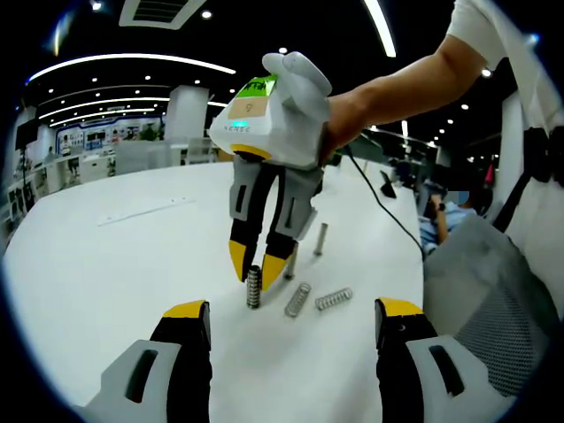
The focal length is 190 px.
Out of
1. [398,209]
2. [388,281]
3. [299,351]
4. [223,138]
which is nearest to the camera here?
[223,138]

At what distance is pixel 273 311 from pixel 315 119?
20.0 centimetres

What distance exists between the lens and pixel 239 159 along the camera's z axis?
0.556ft

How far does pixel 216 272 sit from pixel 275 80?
0.798ft

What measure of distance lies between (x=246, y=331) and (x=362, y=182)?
1234mm

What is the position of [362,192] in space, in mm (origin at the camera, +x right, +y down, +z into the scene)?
(409, -99, 892)

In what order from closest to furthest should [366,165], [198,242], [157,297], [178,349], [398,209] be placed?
[178,349] < [157,297] < [198,242] < [398,209] < [366,165]

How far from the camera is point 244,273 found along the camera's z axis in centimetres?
18.8

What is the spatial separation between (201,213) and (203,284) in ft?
0.780

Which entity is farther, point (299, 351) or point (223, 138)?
point (299, 351)

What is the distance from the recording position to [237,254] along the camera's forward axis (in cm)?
18.2

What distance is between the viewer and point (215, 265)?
26.1 centimetres

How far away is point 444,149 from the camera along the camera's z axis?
12.462 feet

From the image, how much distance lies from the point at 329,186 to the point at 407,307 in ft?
2.819

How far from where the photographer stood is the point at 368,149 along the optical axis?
16.125 feet

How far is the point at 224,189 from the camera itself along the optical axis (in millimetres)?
619

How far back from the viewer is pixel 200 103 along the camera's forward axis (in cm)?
462.0

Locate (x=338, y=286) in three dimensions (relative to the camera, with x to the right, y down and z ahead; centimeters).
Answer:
(8.2, 10.9, 25.0)

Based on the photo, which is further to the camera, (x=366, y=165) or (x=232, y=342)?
(x=366, y=165)

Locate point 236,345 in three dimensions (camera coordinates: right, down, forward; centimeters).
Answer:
(-4.6, 13.2, 14.7)

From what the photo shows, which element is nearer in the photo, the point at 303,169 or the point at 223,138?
the point at 223,138

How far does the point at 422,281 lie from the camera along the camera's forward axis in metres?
0.258

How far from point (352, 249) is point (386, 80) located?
30.6cm
